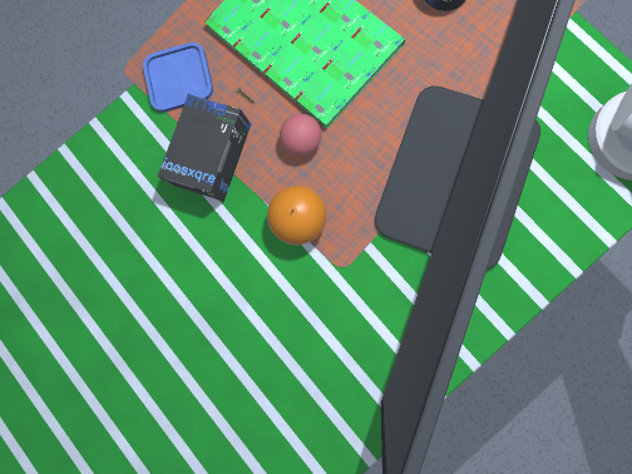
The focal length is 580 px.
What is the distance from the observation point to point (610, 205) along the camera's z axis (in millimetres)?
750

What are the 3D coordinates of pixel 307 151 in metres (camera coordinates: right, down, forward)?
(-0.011, -0.115, 0.760)

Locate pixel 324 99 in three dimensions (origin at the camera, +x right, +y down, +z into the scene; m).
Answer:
(0.011, -0.190, 0.784)

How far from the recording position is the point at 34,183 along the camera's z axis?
2.747ft

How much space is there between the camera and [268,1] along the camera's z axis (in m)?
0.807

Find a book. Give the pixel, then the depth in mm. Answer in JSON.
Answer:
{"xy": [305, 34], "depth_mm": 796}

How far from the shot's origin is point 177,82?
2.709 ft

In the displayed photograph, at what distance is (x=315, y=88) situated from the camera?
0.787 meters

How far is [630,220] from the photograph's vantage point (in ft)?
2.446

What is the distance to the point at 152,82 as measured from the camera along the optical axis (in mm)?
830

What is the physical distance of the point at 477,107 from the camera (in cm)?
76.9
